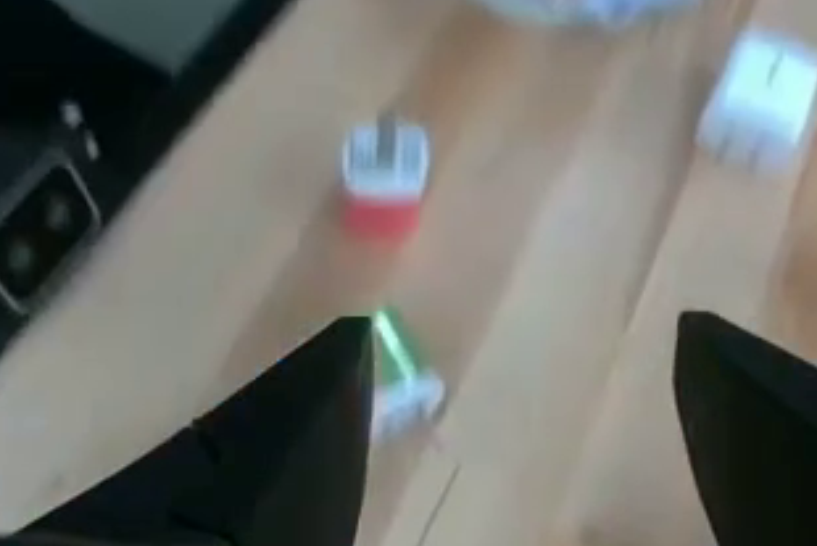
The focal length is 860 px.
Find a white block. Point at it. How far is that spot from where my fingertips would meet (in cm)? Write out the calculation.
Where the fingertips would meet: pixel (546, 360), depth: about 10.9 cm
White block: pixel (757, 120), depth: about 34.7 cm
Forward = object depth - fingertip depth = 34.7 - 10.9 = 23.8 cm
Right of the fingertips: about 10.8 cm
Down from the fingertips: about -5.6 cm
Distance = sqrt(forward^2 + right^2 + down^2) = sqrt(23.8^2 + 10.8^2 + (-5.6)^2) = 26.7 cm
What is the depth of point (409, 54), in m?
0.375
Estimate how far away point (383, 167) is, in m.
0.299
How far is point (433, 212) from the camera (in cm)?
33.4
